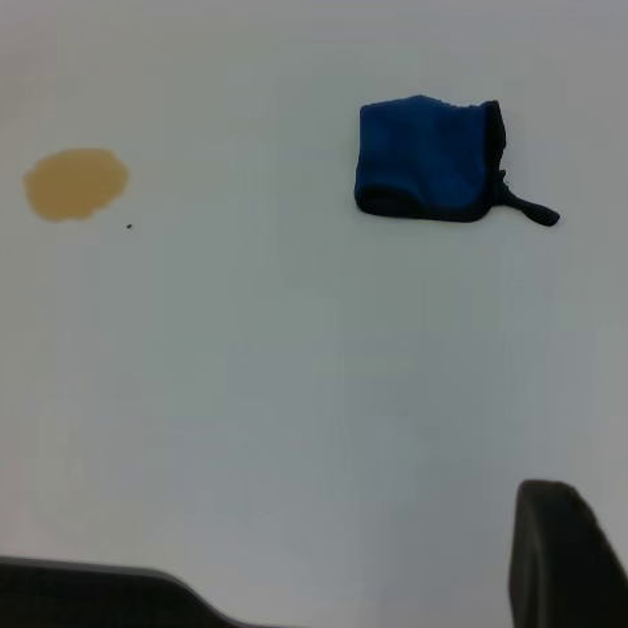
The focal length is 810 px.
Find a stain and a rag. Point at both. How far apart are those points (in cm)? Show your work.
Stain: pixel (76, 183), depth ≈ 62.0 cm
Rag: pixel (429, 159), depth ≈ 61.2 cm
Gap in the image plane ≈ 26.9 cm
Depth gap = 62.0 - 61.2 = 0.8 cm
Straight-line distance = √(gap in the image plane² + depth gap²) = √(26.9² + 0.8²) = 26.9 cm
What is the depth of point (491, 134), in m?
0.618
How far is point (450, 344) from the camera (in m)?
0.546
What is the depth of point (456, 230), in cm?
59.5
